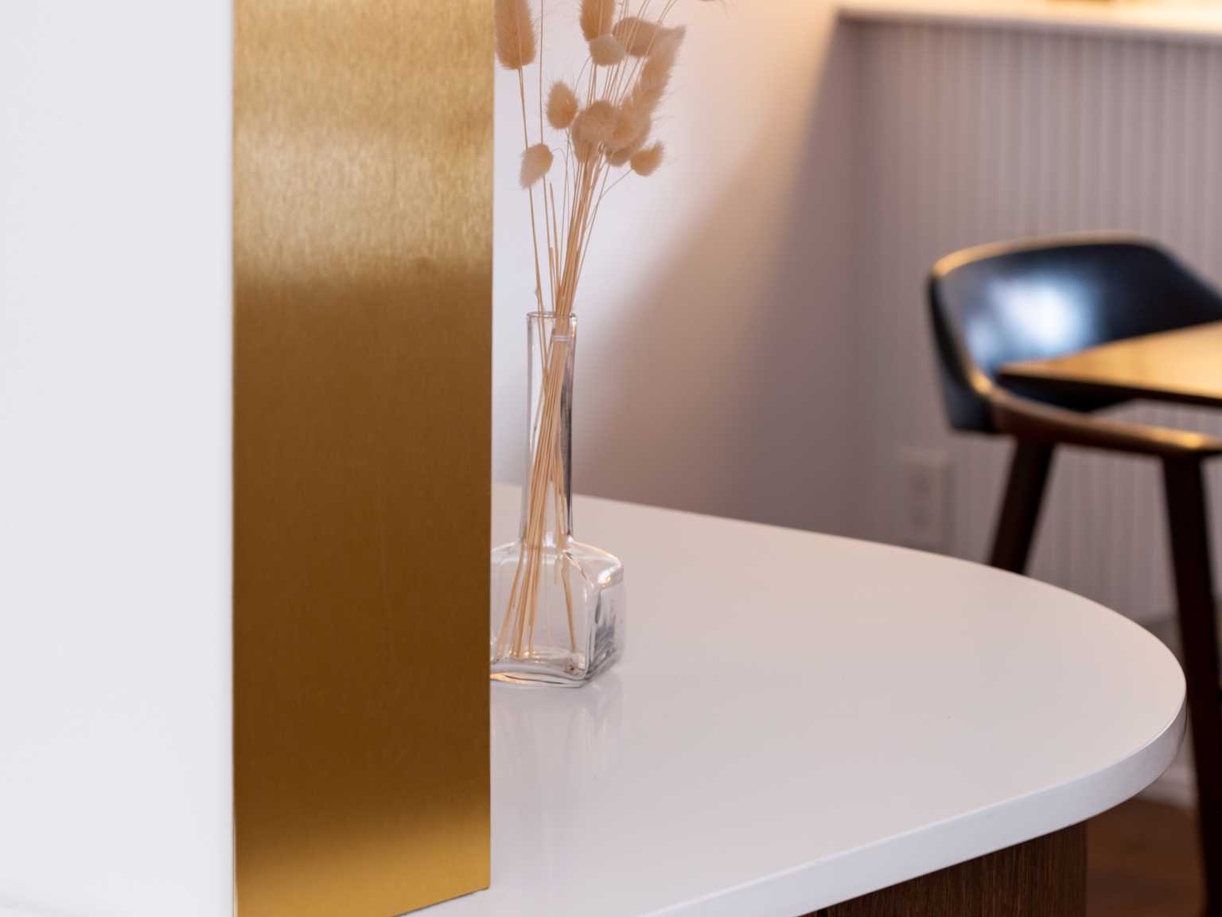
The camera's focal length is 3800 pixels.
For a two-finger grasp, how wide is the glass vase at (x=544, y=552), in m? 0.063
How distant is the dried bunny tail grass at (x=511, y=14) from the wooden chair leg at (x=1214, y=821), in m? 1.368
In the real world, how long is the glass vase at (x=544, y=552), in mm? 198
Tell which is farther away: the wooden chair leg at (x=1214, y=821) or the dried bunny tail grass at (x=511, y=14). wooden chair leg
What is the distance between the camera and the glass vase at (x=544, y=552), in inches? 80.1
